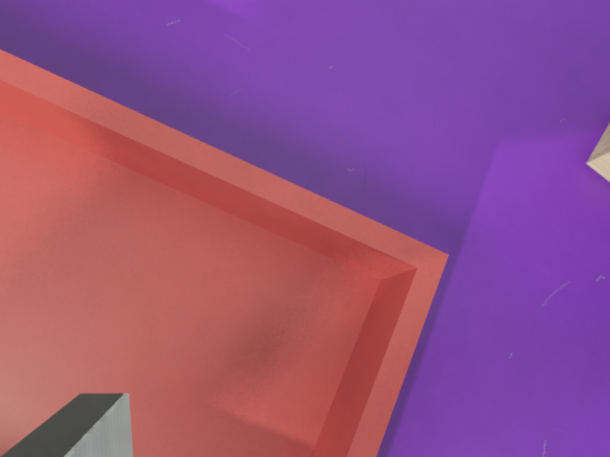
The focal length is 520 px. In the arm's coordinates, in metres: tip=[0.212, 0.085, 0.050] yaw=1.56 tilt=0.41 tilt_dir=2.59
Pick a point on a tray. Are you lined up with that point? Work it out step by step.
Tray: pixel (149, 279)
Where the gripper would land: (370, 428)
Error right in the picture ≈ -0.060 m
Error up in the picture ≈ 0.038 m
Picture right, in the arm's axes = (cos(yaw), sin(yaw)) = (cos(1.56), sin(1.56)) = (0.011, 1.000)
Picture up, in the arm's axes = (-sin(yaw), cos(yaw)) = (-1.000, 0.011)
Move = error right × picture right + error up × picture up = -0.060 × (0.011, 1.000) + 0.038 × (-1.000, 0.011) = (-0.039, -0.060) m
Target = tip + move = (0.212, 0.085) + (-0.039, -0.060) = (0.173, 0.025) m
Length of the move = √((-0.039)² + (-0.060)²) = 0.072 m
Lined up (within 0.02 m)? 0.072 ≥ 0.02, so no
